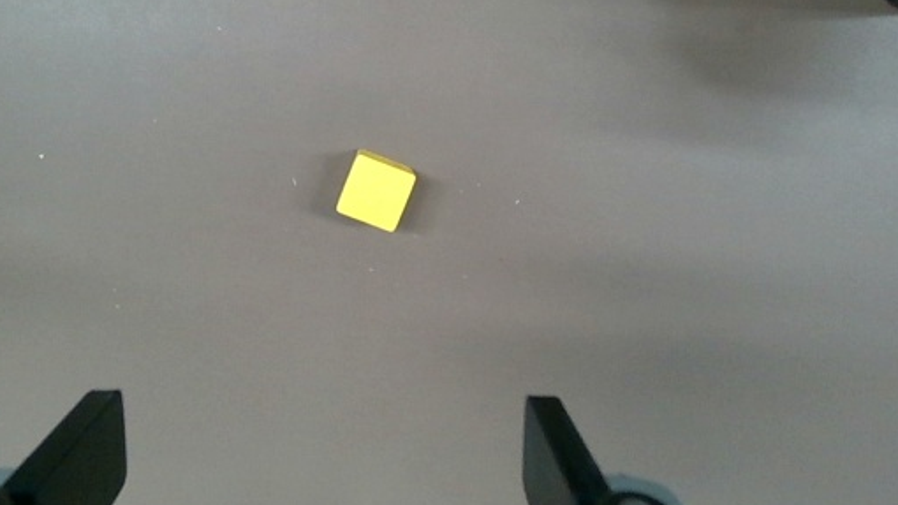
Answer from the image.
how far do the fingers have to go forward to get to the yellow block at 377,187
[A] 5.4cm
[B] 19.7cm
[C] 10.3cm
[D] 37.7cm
D
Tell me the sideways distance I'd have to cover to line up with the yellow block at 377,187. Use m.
Right 0.016m
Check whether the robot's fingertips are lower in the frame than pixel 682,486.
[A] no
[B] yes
A
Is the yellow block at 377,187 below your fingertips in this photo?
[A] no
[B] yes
A
